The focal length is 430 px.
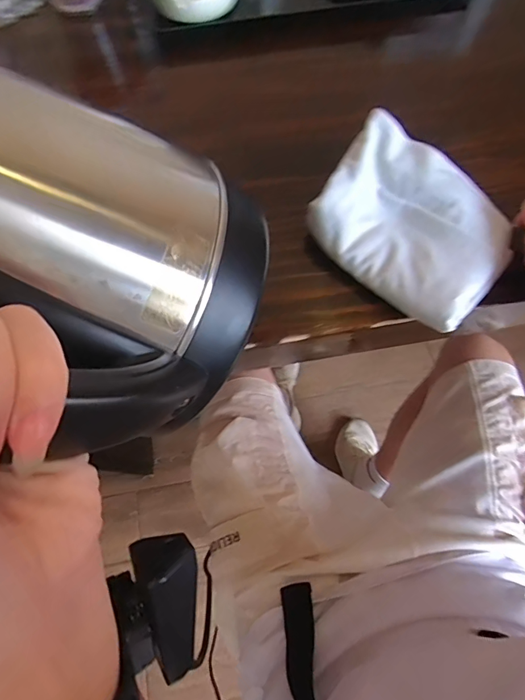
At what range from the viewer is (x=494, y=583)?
1.422 ft

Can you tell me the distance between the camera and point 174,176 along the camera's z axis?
18.5 cm

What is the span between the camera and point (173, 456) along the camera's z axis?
105.1 cm

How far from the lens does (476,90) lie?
59.0cm

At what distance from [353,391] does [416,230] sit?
830mm

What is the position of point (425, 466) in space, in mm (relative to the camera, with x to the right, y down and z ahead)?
(228, 163, 603)

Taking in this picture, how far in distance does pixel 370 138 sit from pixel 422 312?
5.36 inches

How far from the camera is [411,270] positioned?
0.315 metres

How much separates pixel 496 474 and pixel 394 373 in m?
0.594

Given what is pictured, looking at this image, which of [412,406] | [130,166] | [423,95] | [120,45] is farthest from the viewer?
[412,406]

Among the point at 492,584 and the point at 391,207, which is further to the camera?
the point at 492,584

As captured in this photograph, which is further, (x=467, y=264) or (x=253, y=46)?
(x=253, y=46)

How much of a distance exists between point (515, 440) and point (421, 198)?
0.382m

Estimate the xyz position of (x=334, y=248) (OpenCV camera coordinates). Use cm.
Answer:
(5.6, -7.9, 33.1)

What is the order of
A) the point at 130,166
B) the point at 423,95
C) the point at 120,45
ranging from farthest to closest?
the point at 423,95 > the point at 120,45 > the point at 130,166

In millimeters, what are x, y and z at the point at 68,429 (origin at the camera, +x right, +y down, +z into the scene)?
(-64, 26, 144)

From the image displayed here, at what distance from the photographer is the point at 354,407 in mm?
1120

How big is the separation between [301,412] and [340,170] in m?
0.841

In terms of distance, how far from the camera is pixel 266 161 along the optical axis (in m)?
0.431

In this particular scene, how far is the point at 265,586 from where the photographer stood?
466 mm

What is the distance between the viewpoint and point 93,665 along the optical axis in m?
0.166

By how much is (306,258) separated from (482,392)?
0.376 meters

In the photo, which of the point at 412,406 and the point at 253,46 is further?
the point at 412,406
